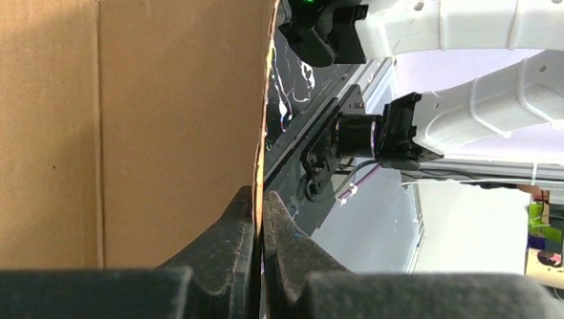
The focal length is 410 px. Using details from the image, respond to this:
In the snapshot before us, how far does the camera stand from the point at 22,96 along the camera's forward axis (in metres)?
0.17

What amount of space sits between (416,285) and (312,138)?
0.52 metres

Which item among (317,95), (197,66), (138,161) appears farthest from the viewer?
(317,95)

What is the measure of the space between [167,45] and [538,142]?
790mm

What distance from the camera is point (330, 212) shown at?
611mm

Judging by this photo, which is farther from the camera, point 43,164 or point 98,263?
point 98,263

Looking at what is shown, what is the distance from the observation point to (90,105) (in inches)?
7.82

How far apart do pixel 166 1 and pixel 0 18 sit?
0.216 ft

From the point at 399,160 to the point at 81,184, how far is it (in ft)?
1.38

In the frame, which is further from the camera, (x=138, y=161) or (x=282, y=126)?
(x=282, y=126)

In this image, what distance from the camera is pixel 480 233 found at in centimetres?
276.0

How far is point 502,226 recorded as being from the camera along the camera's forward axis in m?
2.81

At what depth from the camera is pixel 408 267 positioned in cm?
100.0

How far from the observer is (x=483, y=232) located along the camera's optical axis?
109.01 inches

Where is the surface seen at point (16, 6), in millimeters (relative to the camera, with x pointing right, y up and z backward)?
(-108, 63, -161)

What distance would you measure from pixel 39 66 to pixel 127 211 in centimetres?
7.8

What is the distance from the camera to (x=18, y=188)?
0.17 m

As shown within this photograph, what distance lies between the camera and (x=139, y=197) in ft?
0.66

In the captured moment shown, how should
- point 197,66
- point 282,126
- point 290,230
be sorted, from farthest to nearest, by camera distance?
point 282,126 → point 197,66 → point 290,230

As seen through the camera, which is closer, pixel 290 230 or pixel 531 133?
pixel 290 230

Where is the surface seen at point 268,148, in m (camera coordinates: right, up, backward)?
(-0.016, 0.013, -0.468)

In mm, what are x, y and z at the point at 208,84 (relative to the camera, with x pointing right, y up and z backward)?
(-31, 32, -175)

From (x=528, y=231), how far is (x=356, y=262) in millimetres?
2769
